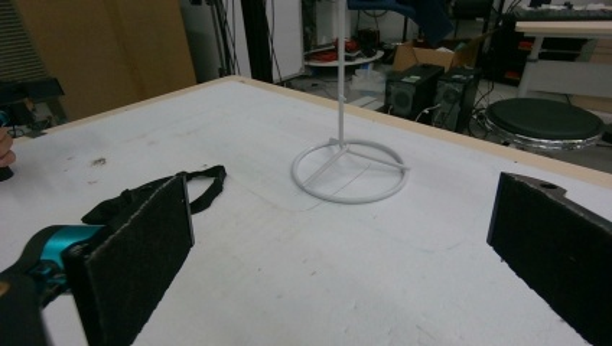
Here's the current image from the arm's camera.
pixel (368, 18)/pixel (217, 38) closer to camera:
pixel (217, 38)
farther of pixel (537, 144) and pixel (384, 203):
pixel (537, 144)
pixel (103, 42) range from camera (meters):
1.68
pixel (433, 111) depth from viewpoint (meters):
1.73
